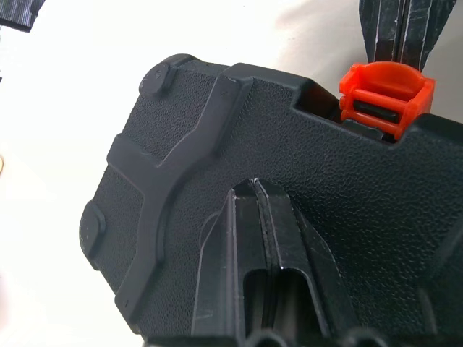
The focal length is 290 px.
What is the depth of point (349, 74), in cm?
9.3
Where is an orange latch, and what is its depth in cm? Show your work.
Pixel: (386, 93)
Opposite edges: (340, 81), (428, 111)
Span in the image = sqrt((428 - 340)^2 + (111 - 81)^2) = 93 px
Actual span: about 2.8 cm
Distance from the camera = focal length * actual span / span in the image = 290 * 2.8 / 93 = 8.7 cm
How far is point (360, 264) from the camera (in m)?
0.08
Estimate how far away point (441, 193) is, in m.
0.07
